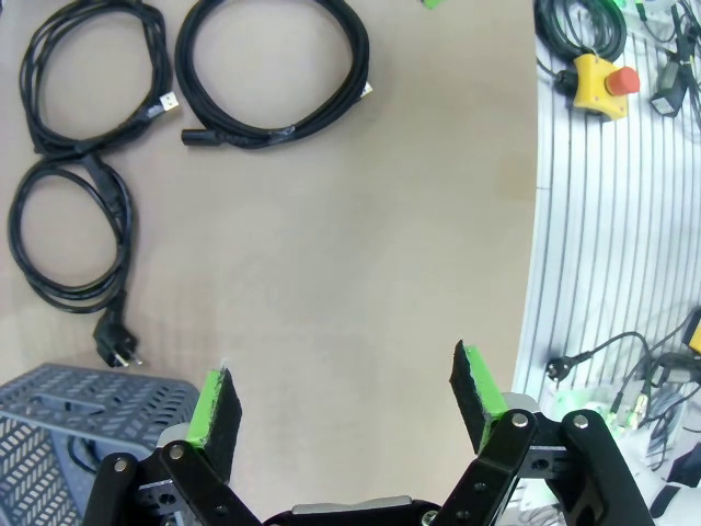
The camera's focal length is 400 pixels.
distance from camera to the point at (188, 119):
30 centimeters
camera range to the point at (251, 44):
30 centimeters
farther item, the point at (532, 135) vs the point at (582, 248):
the point at (582, 248)
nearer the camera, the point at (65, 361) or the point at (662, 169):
the point at (65, 361)
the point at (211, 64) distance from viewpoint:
30 centimeters
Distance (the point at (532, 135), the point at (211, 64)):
29 centimeters
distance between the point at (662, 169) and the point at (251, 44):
62 centimeters
